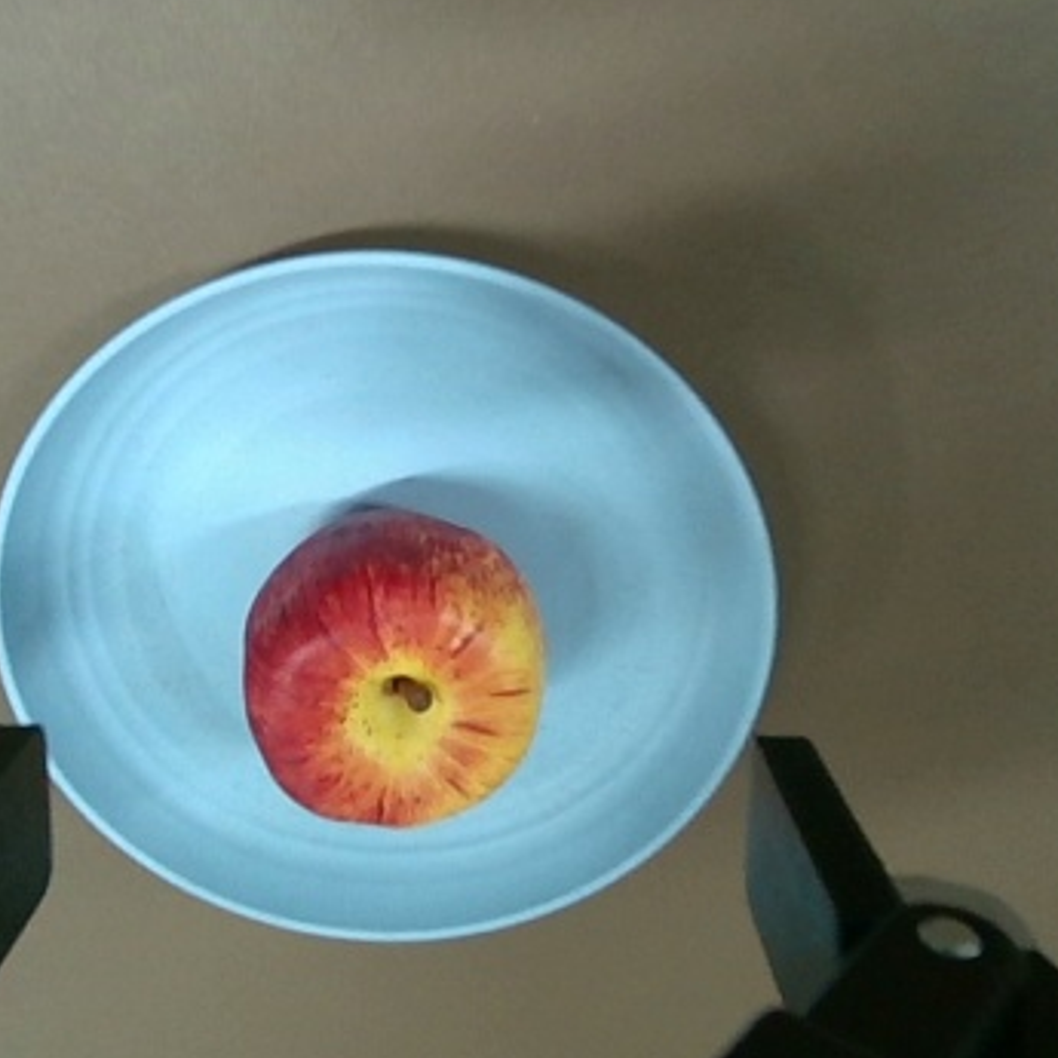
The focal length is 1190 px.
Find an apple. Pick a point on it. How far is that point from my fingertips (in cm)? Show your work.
Where the fingertips would meet: at (401, 806), depth ≈ 16.4 cm
Apple: at (394, 679), depth ≈ 26.7 cm
Ahead = object depth − fingertip depth = 26.7 − 16.4 = 10.3 cm
Right of the fingertips ≈ -0.8 cm
Down from the fingertips ≈ 1.0 cm
Straight-line distance = √(ahead² + right² + down²) = √(10.3² + (-0.8)² + 1.0²) = 10.4 cm
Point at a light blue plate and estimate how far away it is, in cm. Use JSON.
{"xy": [314, 387], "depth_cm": 30.2}
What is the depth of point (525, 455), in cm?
30.6
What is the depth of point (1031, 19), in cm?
27.9
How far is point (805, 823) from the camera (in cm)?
12.7
